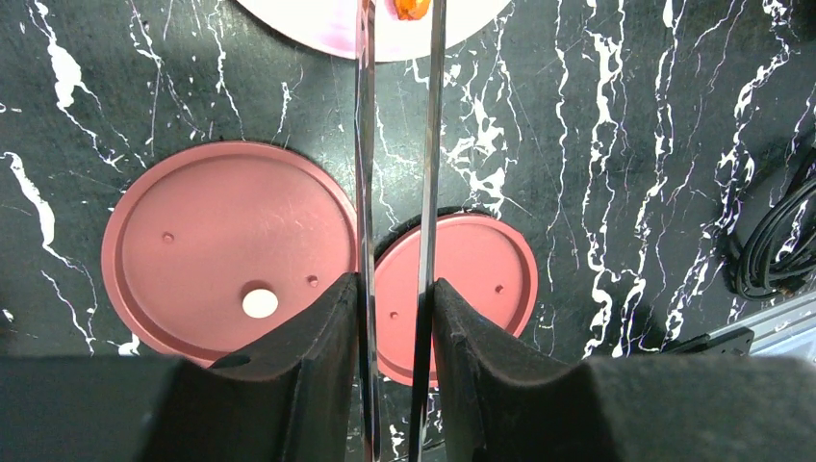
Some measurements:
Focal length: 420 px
Query: How far ahead of the fingertips is the pink plate at [316, 21], measured along the gripper's pointing direction (centimetres)? Format: JSON
Result: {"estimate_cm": 12.8}
Query: How far does the pink plate at [316, 21] sit to either side of the jaws (centimetres)? Format: JSON Use signs: + is right.
Result: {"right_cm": -3.9}
